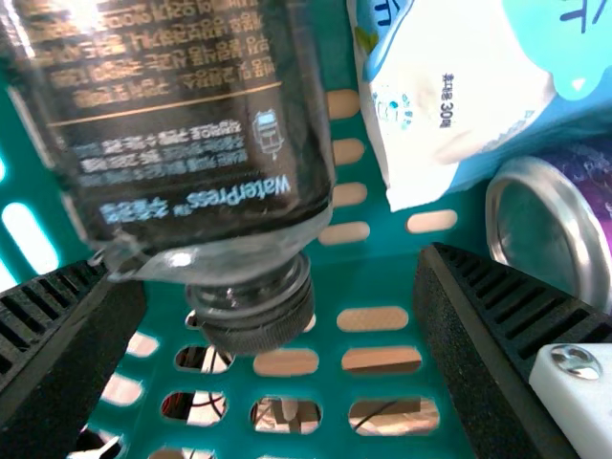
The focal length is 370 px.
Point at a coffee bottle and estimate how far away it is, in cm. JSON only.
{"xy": [182, 134], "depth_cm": 6.9}
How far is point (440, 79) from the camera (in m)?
0.090
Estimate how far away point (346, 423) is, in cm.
10.8
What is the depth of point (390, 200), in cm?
12.5
